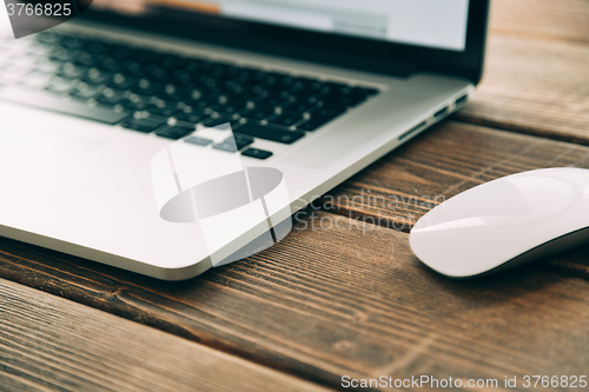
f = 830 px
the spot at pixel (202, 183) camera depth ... 40 cm
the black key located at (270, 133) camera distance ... 44 cm
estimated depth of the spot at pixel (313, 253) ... 37 cm
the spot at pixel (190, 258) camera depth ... 35 cm
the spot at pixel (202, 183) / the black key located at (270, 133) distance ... 6 cm
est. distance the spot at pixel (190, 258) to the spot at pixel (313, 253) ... 6 cm
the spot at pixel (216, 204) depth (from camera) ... 38 cm
